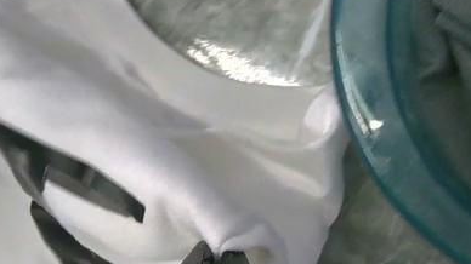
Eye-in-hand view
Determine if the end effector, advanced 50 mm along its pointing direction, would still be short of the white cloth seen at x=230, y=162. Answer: Yes.
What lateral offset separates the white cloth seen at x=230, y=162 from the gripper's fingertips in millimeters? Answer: 2 mm to the right.
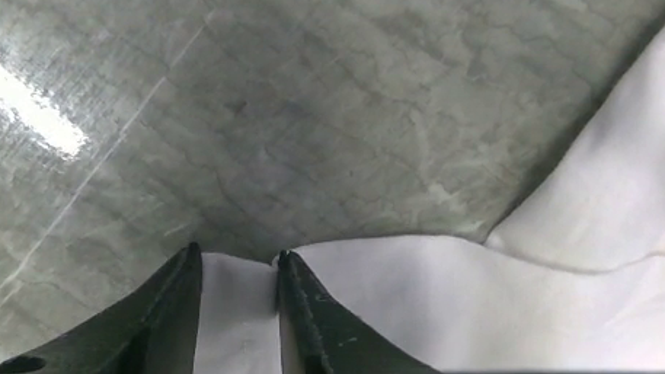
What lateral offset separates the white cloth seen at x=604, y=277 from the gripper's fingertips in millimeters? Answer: 96 mm to the right.
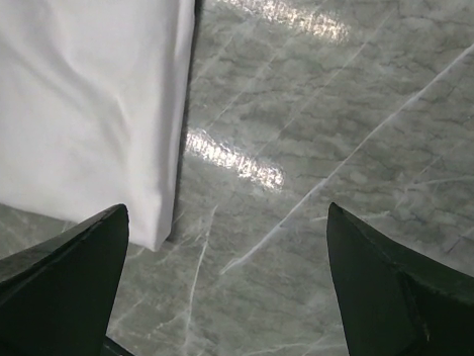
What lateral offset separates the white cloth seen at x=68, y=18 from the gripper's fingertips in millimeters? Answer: 110 mm to the left.
